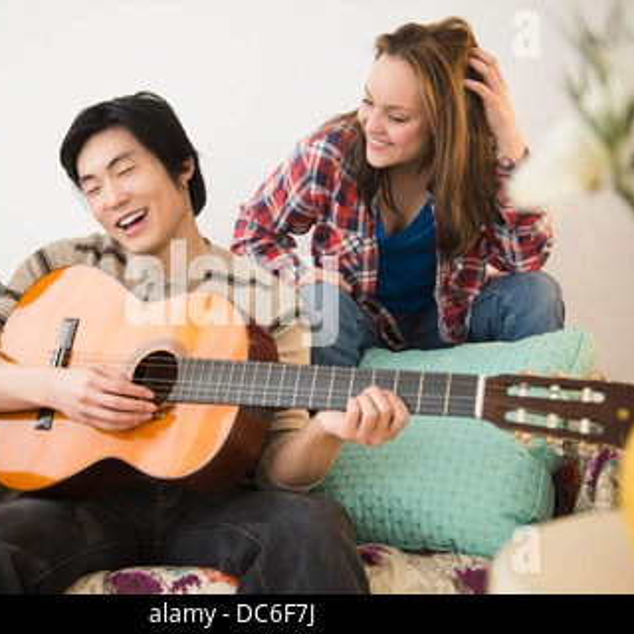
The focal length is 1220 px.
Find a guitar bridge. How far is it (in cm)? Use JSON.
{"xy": [58, 363], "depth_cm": 197.2}
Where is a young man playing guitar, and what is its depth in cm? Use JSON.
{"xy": [121, 407], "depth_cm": 182.5}
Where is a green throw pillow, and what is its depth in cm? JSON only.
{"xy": [456, 456], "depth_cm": 197.8}
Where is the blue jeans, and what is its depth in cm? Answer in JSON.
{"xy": [155, 539], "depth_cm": 188.7}
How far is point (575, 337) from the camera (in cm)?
205.9
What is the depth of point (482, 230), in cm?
230.0
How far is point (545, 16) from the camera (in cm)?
252.4
